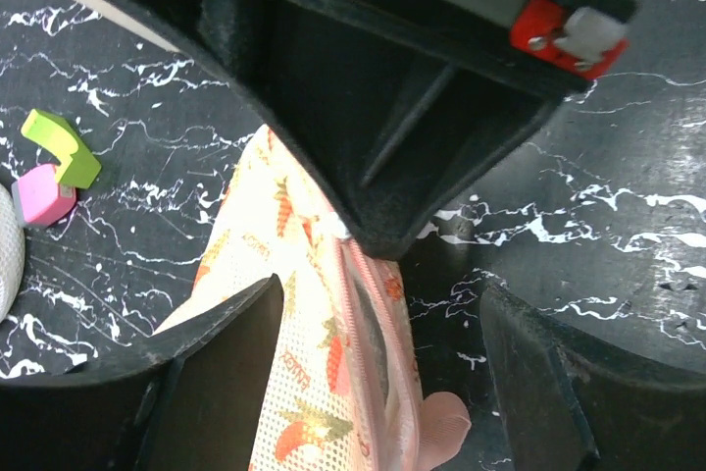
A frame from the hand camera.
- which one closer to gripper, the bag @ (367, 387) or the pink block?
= bag
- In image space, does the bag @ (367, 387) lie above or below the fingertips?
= below
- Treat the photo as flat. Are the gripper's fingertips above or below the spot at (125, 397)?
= above
